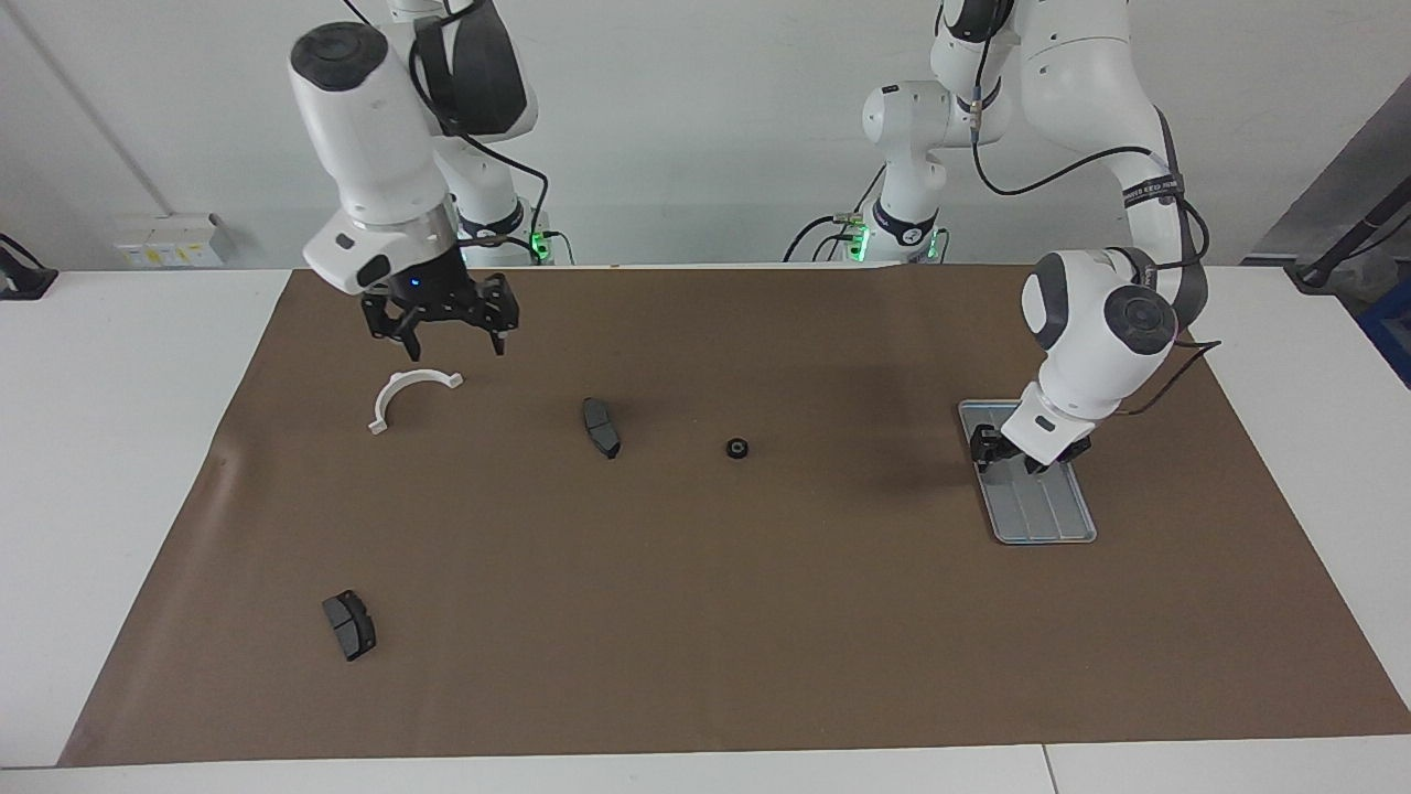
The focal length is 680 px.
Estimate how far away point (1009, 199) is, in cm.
194.2
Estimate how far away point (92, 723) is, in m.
0.784
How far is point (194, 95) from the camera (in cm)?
49.7
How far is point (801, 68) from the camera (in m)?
1.600
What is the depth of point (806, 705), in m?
0.810
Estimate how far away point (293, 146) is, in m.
0.525
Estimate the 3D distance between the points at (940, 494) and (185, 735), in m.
0.990
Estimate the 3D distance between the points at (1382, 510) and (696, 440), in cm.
101.7
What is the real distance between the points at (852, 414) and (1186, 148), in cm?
148.3
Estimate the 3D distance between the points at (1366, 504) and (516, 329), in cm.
133.3
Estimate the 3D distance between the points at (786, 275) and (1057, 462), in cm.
54.8
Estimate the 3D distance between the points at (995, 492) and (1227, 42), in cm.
141.2
